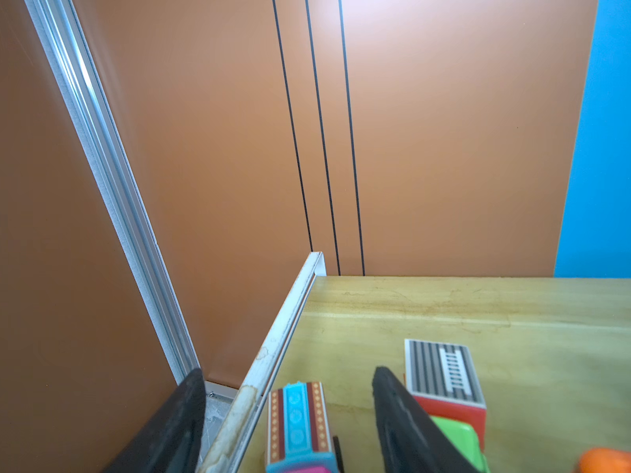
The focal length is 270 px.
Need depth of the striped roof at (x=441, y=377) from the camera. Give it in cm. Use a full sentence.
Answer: The camera is separated from the striped roof at (x=441, y=377) by 11.3cm.
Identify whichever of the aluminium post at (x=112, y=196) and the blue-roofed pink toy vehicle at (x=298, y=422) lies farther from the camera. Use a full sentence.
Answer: Of the aluminium post at (x=112, y=196) and the blue-roofed pink toy vehicle at (x=298, y=422), the camera is farther from the aluminium post.
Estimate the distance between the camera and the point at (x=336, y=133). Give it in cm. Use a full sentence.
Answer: The distance between the lens and the point at (x=336, y=133) is 32.3cm.
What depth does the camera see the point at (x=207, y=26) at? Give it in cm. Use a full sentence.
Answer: From the look of it, the point at (x=207, y=26) is 31.4cm from the camera.
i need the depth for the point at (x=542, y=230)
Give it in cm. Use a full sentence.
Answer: From where the picture was taken, the point at (x=542, y=230) is about 30.6cm away.
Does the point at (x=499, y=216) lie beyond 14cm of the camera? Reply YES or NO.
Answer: YES
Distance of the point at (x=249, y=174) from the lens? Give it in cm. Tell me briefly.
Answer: The point at (x=249, y=174) appears at a camera distance of 37.7cm.
